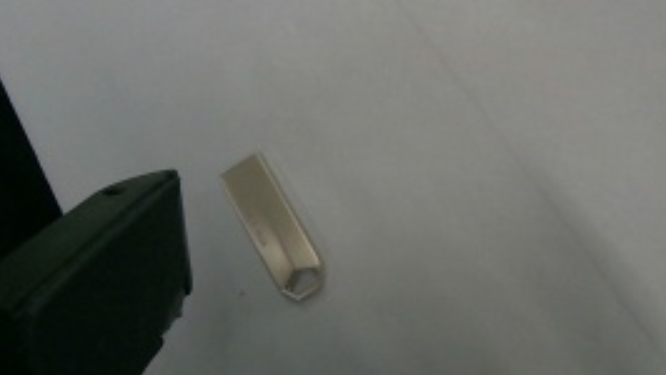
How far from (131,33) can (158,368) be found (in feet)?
0.307

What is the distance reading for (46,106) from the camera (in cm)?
16.5

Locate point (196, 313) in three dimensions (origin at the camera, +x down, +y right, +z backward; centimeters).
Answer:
(3.2, -3.4, -14.5)

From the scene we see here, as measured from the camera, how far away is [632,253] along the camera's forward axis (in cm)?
12.5

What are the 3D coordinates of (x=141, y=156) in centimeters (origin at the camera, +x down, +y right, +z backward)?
(-0.9, -5.2, -15.6)

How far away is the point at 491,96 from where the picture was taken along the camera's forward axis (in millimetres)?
139

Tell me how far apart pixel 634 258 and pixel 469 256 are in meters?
0.040

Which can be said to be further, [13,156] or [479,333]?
[13,156]

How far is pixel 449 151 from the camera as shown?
5.46 inches

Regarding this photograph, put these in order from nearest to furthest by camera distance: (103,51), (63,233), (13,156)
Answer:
(63,233)
(103,51)
(13,156)

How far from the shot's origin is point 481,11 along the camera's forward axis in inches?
5.66

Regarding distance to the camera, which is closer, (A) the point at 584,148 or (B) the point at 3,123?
(A) the point at 584,148

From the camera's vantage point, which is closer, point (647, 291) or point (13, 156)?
point (647, 291)

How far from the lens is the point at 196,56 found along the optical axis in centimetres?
15.9

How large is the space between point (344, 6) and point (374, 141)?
0.041m

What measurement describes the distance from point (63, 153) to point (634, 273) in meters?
0.154

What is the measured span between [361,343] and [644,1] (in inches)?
4.59

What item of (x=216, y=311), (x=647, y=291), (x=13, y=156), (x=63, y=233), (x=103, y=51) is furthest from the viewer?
(x=13, y=156)

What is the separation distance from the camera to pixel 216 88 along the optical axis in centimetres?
15.6

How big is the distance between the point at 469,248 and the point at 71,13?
0.442 ft

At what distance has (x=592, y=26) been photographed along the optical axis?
13.6cm

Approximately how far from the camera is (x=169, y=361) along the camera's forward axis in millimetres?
144

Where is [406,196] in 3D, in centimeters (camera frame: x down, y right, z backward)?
(0.2, 1.9, -13.9)
